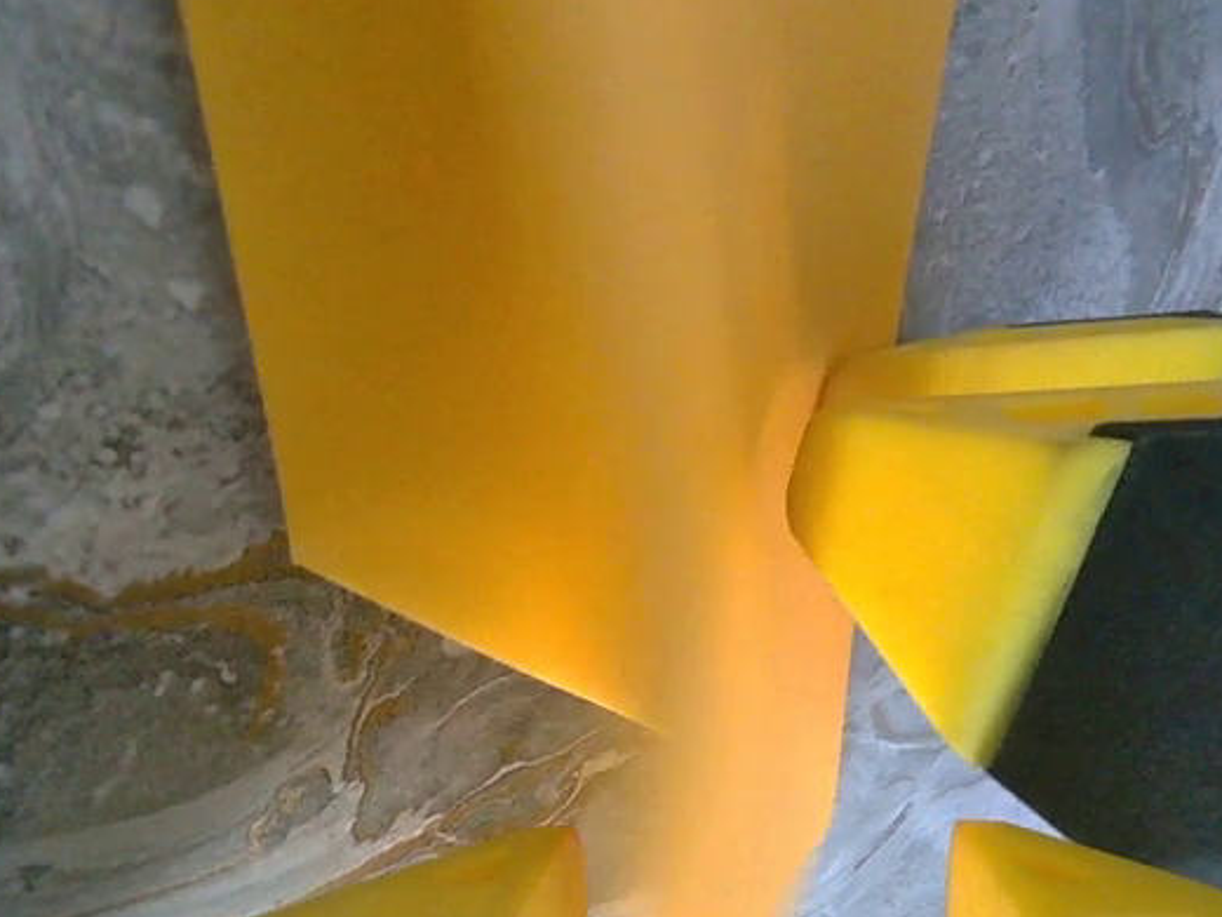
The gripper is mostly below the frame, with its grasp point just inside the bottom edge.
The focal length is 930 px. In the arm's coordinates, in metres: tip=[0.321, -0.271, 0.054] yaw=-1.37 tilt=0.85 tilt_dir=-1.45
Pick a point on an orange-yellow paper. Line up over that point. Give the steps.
Orange-yellow paper: pixel (567, 222)
Spot straight below the gripper: (526, 706)
Error right in the image ≈ 0.011 m
Error up in the image ≈ 0.058 m
Image right, in the arm's axes = (cos(yaw), sin(yaw)) = (cos(-1.37), sin(-1.37)) = (0.199, -0.980)
Image up, in the arm's axes = (-sin(yaw), cos(yaw)) = (0.980, 0.199)
Move = error right × image right + error up × image up = 0.011 × (0.199, -0.980) + 0.058 × (0.980, 0.199) = (0.059, 0.001) m
New position = tip + move = (0.321, -0.271) + (0.059, 0.001) = (0.380, -0.270) m
Length of the move = √(0.059² + 0.001²) = 0.059 m
Lined up to begin with (within 0.02 m)? 0.059 ≥ 0.02, so no
